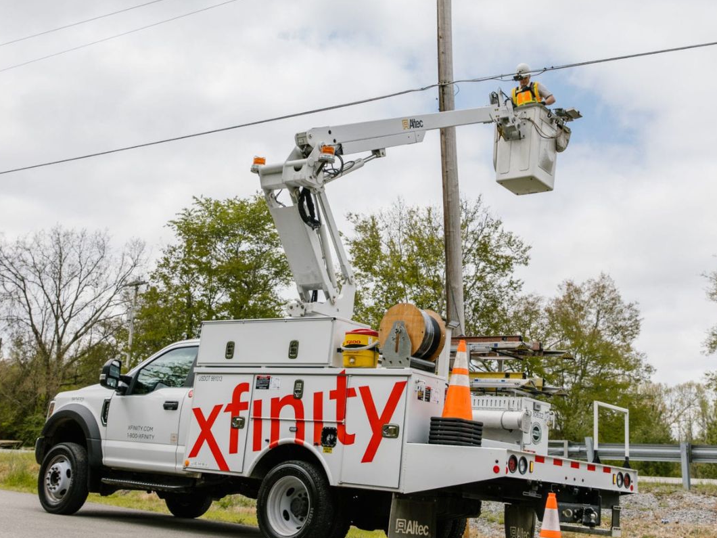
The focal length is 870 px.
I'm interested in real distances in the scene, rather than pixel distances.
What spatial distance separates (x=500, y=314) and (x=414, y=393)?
22.5 meters

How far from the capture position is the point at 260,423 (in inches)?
330

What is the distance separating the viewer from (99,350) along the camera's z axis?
4740 centimetres

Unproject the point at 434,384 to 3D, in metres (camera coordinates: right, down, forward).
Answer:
(0.69, 1.04, 7.88)

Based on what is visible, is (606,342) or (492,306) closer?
(492,306)

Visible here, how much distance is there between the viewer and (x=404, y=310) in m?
8.11

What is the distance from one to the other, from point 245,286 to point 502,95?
104ft

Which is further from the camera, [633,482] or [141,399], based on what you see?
[141,399]

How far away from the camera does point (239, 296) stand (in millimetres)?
39704

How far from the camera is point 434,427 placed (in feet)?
24.6

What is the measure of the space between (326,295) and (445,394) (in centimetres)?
205

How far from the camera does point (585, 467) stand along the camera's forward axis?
303 inches

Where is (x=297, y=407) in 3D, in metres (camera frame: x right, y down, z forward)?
(-0.56, 1.29, 8.15)

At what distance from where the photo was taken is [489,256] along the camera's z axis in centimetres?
2945

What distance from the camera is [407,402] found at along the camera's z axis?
7.45 meters

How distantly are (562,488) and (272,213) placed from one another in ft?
14.1

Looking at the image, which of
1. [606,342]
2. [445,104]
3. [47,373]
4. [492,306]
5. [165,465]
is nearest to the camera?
[165,465]

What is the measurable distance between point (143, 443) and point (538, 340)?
86.9 feet

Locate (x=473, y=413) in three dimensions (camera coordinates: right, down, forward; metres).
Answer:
(1.08, 1.36, 8.26)

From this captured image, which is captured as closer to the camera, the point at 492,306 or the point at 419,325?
the point at 419,325

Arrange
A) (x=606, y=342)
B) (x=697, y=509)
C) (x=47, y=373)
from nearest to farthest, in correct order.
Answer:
1. (x=697, y=509)
2. (x=606, y=342)
3. (x=47, y=373)

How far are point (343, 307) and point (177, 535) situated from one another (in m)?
2.92

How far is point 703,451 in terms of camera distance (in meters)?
17.5
